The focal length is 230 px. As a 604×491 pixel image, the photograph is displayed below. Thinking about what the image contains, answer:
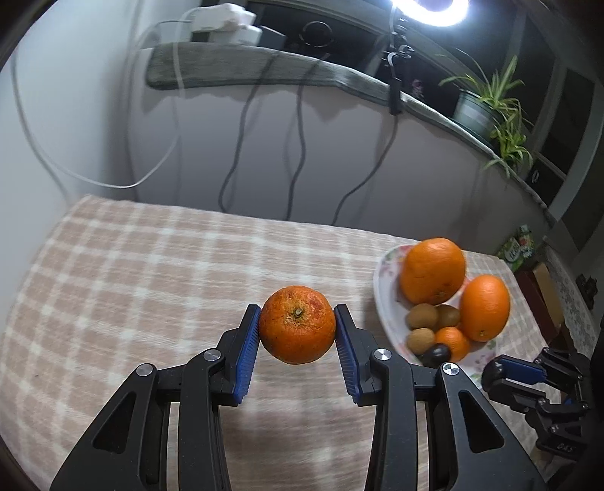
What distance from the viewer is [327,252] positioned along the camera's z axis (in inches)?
10.02

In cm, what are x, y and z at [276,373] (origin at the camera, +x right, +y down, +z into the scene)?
(-1.6, 8.8, 15.0)

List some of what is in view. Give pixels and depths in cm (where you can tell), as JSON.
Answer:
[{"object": "flowered plate", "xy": [382, 298], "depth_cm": 19.0}, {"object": "orange mandarin", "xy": [297, 329], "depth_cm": 9.7}, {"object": "ledge", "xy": [264, 72], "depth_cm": 27.3}, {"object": "checked tablecloth", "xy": [151, 283], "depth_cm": 16.9}, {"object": "box", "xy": [544, 287]}, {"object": "potted plant", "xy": [487, 102]}]

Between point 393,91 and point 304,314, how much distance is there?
1.265ft

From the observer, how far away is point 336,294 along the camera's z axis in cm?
21.6

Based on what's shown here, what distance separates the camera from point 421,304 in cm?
19.8

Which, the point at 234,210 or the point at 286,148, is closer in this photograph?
the point at 286,148

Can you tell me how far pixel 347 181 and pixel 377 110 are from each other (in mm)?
156

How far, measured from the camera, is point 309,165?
410 mm

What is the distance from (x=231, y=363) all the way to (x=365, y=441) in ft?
0.43

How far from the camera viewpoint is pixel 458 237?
0.60m

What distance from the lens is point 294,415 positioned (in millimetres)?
131

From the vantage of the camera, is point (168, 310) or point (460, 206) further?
point (460, 206)

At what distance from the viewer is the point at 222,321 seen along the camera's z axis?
0.17m

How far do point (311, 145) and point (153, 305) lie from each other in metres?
0.35

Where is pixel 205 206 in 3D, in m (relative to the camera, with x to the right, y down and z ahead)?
(-0.191, -0.093, 0.448)

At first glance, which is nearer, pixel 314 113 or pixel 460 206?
pixel 314 113

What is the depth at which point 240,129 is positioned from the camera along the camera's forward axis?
0.35 meters
